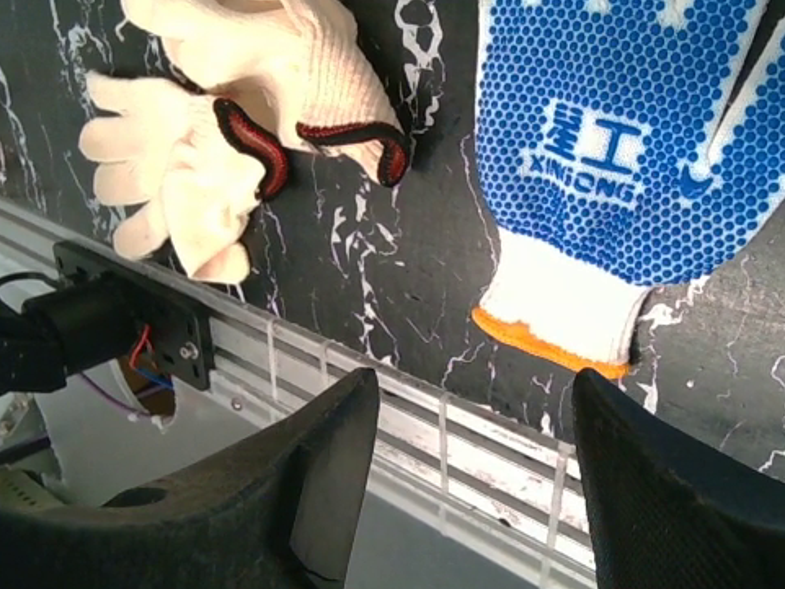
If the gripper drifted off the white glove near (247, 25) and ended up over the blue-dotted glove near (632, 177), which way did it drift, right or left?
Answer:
right
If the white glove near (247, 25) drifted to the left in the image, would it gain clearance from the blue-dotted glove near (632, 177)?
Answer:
yes
